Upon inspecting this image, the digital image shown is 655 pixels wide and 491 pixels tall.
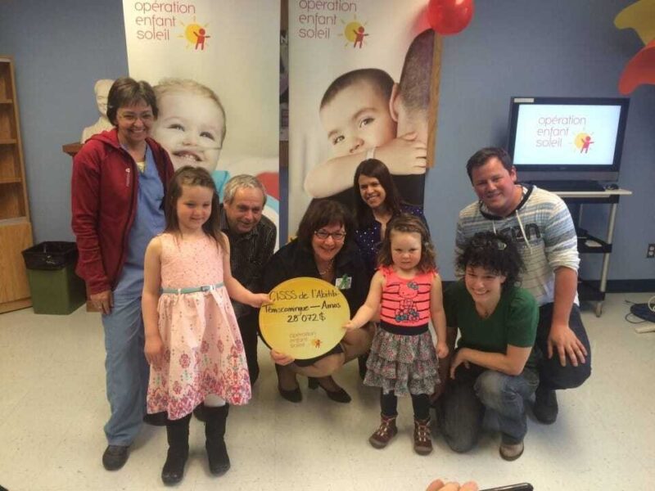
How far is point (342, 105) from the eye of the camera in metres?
3.21

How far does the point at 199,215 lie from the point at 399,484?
1.21 m

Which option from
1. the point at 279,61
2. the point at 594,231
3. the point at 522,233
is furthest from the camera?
the point at 594,231

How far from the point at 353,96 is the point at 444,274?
4.85 ft

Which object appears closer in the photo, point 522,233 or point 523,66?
point 522,233

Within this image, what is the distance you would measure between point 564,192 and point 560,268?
4.46ft

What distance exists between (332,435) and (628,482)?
1.14m

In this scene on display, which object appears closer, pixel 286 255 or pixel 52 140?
pixel 286 255

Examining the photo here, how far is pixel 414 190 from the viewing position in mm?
3408

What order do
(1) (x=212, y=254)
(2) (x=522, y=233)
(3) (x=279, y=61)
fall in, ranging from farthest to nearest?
(3) (x=279, y=61) → (2) (x=522, y=233) → (1) (x=212, y=254)

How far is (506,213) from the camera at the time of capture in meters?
2.11

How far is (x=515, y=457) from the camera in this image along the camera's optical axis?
2027 millimetres

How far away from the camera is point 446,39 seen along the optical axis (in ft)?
11.0

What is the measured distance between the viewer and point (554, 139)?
333 centimetres

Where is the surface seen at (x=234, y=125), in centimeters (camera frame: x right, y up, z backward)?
(-57, 73, -311)

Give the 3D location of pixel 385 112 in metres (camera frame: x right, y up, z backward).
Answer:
(0.37, 0.85, -3.27)

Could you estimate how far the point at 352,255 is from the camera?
2.18m

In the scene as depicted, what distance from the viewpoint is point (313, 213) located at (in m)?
2.06

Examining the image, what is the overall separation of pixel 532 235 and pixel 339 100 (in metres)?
1.61

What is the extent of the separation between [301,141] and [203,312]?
1767mm

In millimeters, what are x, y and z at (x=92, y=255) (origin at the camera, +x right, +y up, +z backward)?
(-839, -36, -1813)

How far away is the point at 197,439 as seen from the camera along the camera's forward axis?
6.91 ft

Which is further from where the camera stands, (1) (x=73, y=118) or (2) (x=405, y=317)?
(1) (x=73, y=118)
